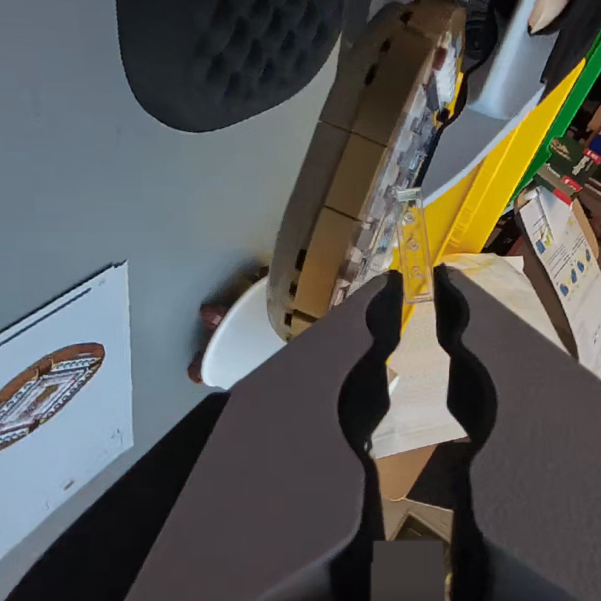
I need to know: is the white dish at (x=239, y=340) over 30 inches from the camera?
No

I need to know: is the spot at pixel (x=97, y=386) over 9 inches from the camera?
Yes

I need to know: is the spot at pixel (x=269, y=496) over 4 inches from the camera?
No

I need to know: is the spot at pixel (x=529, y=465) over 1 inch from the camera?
Yes

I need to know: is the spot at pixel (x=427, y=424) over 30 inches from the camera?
No

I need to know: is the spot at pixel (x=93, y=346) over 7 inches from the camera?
Yes

